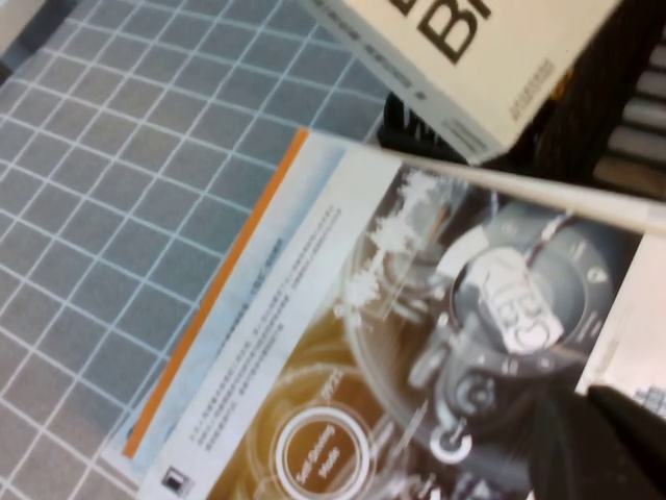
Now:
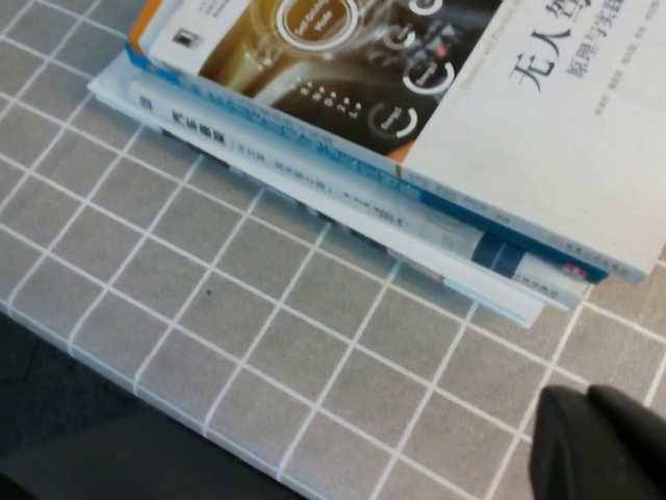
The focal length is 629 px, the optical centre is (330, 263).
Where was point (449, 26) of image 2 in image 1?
[482, 483]
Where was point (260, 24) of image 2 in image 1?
[258, 464]
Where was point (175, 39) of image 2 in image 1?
[163, 481]
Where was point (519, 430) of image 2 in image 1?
out of view
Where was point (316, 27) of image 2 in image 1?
[321, 472]
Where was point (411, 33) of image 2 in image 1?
[435, 491]
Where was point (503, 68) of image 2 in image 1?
out of view
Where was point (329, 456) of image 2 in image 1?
out of view
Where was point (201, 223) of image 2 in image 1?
out of view
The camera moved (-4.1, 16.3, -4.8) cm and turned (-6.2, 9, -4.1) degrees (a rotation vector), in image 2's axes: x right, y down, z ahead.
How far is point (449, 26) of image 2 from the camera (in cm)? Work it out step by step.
Same point in image 1: (482, 483)
Lens distortion: small
Corrected for the turn = (482, 483) rotated by (6.2, -9, 4.1) degrees = (365, 411)
Disparity in y = 411 - 26 = 385 px
Pixels from centre = 411 - 263 = 148 px
Depth = (focal length · move down - pixels from centre · move ahead) / disparity = (629 · 16.3 - 148 · (-4.8)) / 385 = (10252.7 - (-710.4)) / 385 = 10963.1 / 385 = 28.5 cm
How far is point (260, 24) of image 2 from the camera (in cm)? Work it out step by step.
Same point in image 1: (258, 464)
Lens distortion: small
Corrected for the turn = (258, 464) rotated by (6.2, -9, 4.1) degrees = (147, 387)
Disparity in y = 387 - 24 = 363 px
Pixels from centre = 387 - 263 = 124 px
Depth = (focal length · move down - pixels from centre · move ahead) / disparity = (629 · 16.3 - 124 · (-4.8)) / 363 = (10252.7 - (-595.2)) / 363 = 10847.9 / 363 = 29.9 cm
